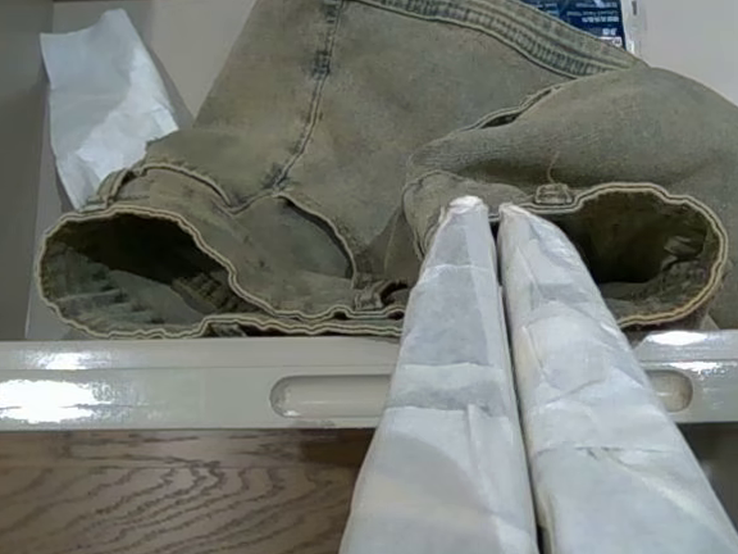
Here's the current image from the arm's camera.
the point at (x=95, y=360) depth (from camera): 31.4 centimeters
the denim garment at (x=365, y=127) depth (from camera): 44.5 centimeters
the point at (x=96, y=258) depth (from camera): 35.0 centimeters
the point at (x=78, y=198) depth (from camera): 42.8 centimeters
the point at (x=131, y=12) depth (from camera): 51.0 centimeters
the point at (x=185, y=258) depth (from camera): 36.2 centimeters
